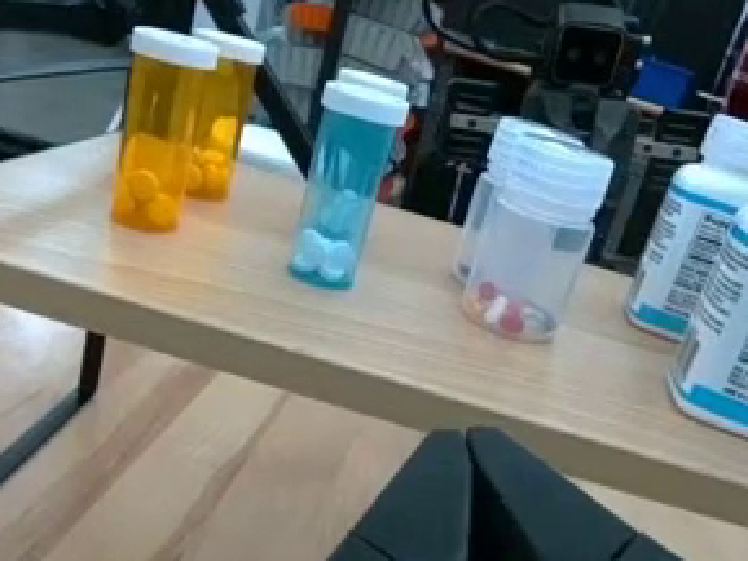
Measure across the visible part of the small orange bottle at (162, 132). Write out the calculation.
True size ≈ 2.3 cm
Edges: (126, 123), (199, 141)
Size in the image = √((199 - 126)² + (141 - 123)²) = 75 px
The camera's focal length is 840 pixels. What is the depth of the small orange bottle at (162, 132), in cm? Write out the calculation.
Distance from the camera = focal length · true size / size in the image = 840 · 2.3 / 75 = 25.8 cm
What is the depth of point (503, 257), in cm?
25.5
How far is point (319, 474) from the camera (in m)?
0.44
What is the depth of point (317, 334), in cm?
22.9
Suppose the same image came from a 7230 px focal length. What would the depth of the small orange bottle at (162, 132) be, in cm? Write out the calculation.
Distance from the camera = focal length · true size / size in the image = 7230 · 2.3 / 75 = 221.7 cm
